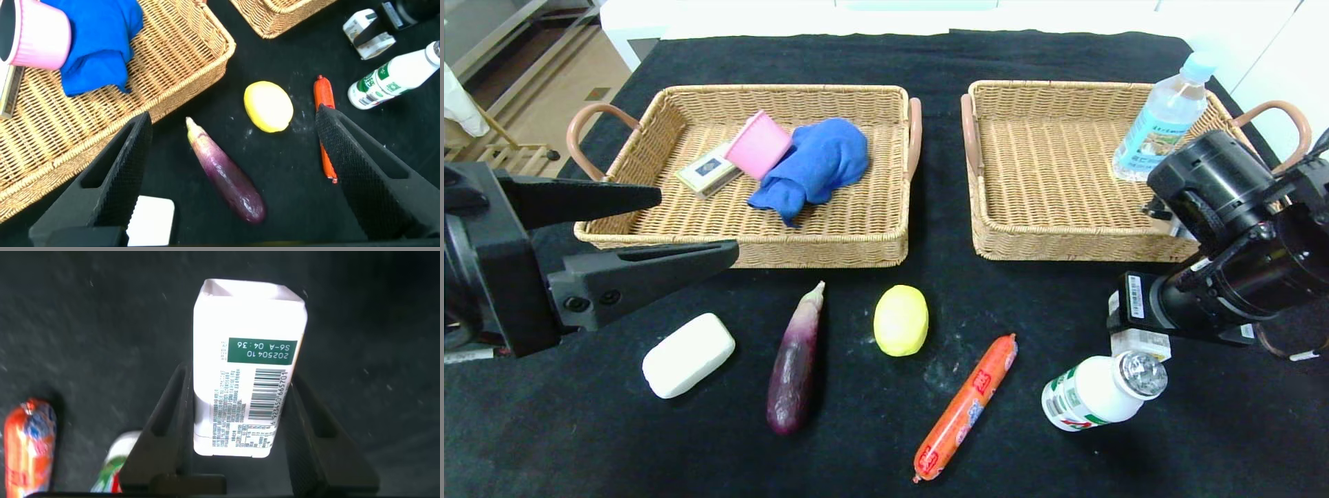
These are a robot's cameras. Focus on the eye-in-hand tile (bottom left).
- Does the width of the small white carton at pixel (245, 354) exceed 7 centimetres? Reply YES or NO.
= NO.
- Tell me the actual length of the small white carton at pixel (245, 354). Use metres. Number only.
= 0.092
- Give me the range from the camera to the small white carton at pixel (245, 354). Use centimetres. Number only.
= 9.3
